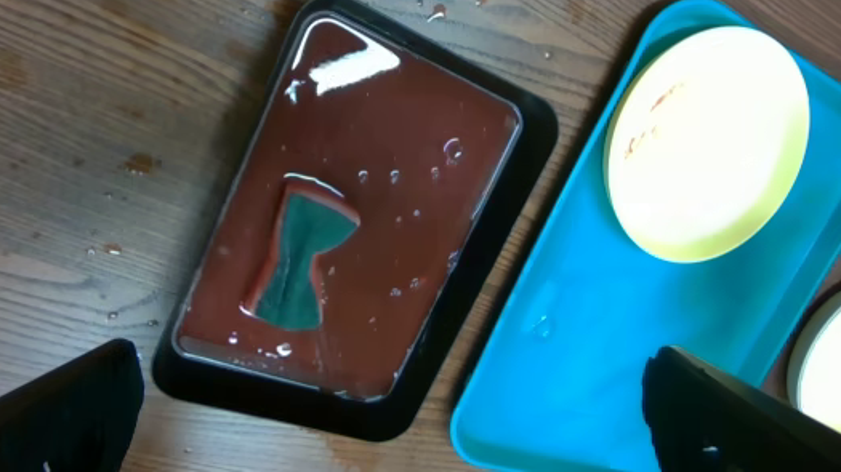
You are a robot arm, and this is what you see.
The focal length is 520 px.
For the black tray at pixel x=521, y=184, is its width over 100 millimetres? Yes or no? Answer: Yes
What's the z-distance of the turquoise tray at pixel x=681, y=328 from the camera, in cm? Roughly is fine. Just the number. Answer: 48
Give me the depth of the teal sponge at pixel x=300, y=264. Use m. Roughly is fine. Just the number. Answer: 0.36
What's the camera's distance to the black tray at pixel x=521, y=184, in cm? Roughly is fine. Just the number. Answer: 38
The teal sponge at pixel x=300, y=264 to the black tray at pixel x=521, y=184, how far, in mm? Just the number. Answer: 168
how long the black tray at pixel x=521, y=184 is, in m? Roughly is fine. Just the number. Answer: 0.29
